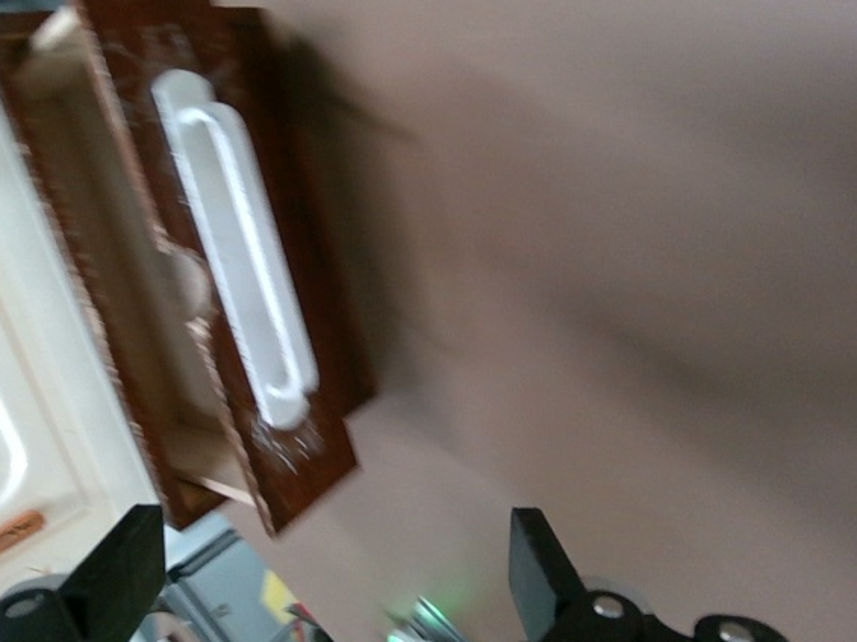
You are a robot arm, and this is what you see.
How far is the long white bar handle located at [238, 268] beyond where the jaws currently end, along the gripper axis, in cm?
18.5 cm.

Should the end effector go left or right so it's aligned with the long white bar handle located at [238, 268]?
Left.

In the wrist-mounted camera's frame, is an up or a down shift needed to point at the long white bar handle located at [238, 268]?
Up.

